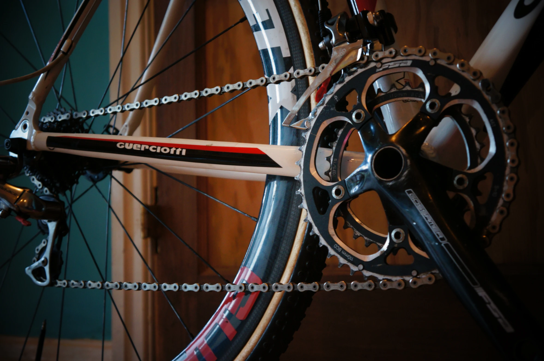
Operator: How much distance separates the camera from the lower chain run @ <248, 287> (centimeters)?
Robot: It's 48.0 centimeters away.
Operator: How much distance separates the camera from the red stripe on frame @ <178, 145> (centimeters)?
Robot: It's 50.5 centimeters away.
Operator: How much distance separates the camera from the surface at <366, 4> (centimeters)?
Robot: It's 44.8 centimeters away.
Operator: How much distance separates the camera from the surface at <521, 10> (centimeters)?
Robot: It's 38.5 centimeters away.
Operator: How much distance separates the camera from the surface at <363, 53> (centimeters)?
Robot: It's 41.8 centimeters away.
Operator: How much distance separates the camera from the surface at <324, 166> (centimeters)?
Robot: It's 43.8 centimeters away.
